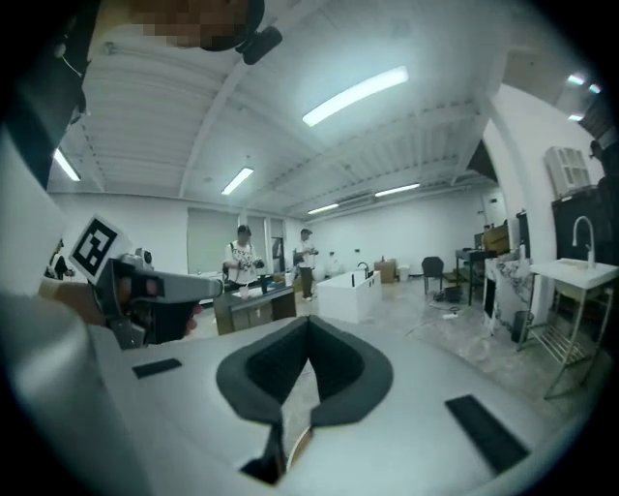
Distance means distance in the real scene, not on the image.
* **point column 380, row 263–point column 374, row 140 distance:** 3.2 m
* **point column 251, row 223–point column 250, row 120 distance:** 3.2 m
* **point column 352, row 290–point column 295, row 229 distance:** 3.8 m
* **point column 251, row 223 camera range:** 4.4 m
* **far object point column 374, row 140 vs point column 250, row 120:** Point column 374, row 140
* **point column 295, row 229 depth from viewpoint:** 5.3 m
